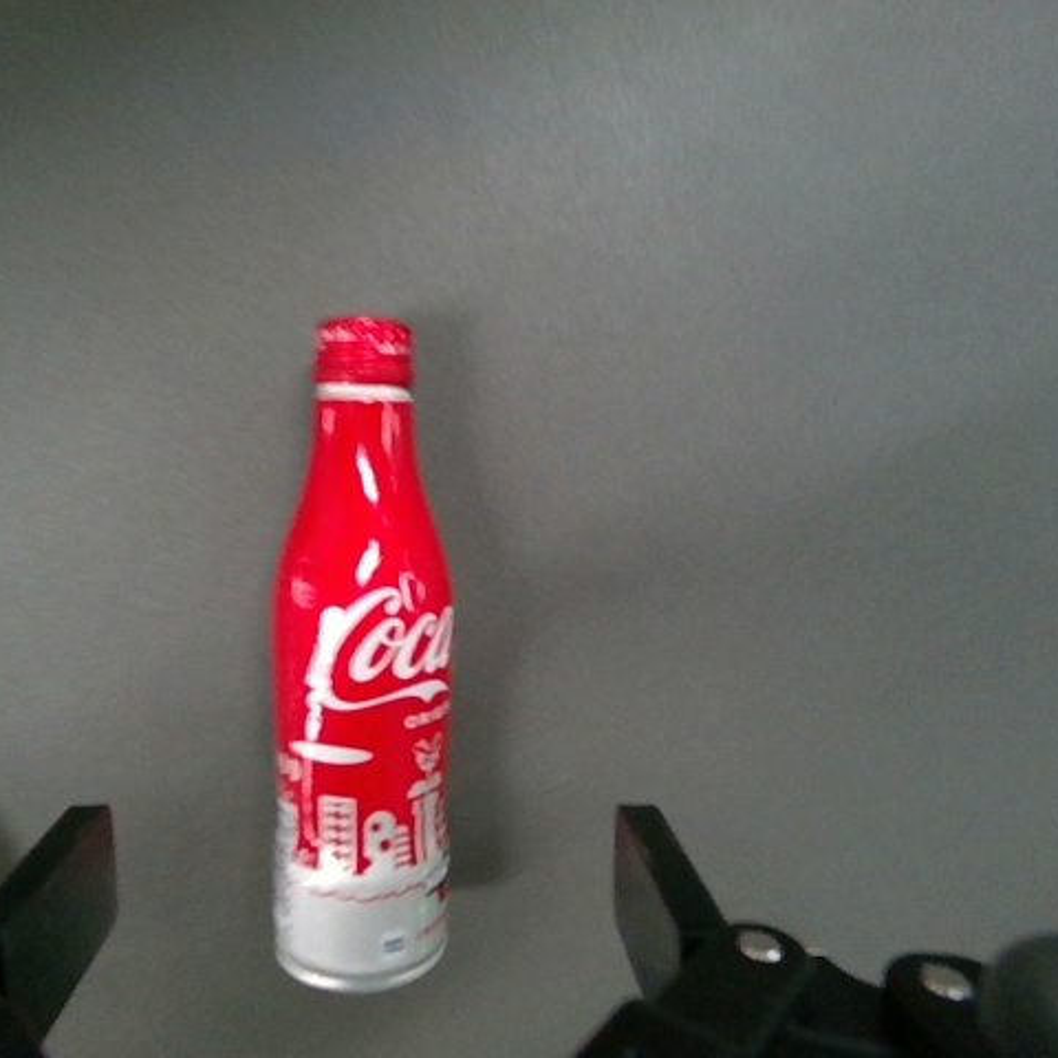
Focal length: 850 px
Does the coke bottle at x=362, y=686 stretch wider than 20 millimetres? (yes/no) Yes.
